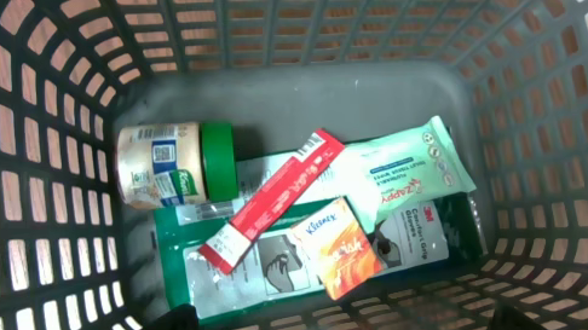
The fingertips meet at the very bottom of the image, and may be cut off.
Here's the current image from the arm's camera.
Aligning with the basket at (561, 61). Lateral correction? Vertical correction, in cm? Use signs: + is right and down. -> (17.9, -2.4)
whats the distance to the green lid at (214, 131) from the gripper fingers
I need it in cm. -> 24.3
need to line the fingers up with the jar, which way, left or right? -> left
if the hand moves 60cm straight ahead, does it still fall short of the basket -> No
Along the gripper's pointing direction, how far is the fingertip plane from the jar, in cm? -> 19.6
